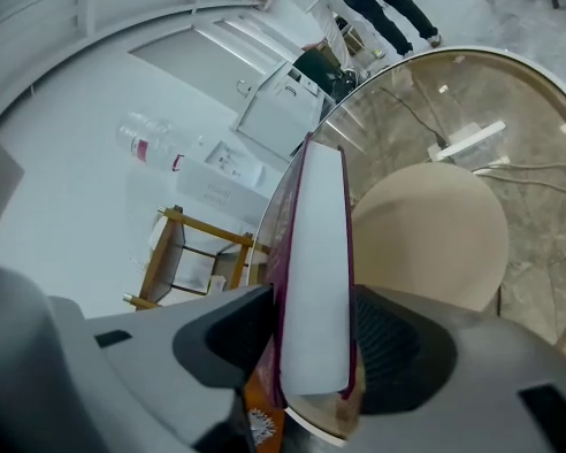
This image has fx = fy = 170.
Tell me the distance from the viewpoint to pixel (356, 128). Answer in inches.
15.1 inches
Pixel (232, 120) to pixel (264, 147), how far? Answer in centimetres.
43.1 centimetres
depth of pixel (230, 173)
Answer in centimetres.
91.8 centimetres
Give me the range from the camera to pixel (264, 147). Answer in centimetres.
168.1 centimetres
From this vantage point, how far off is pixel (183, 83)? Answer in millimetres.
1353 millimetres
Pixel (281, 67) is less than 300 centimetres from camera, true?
yes
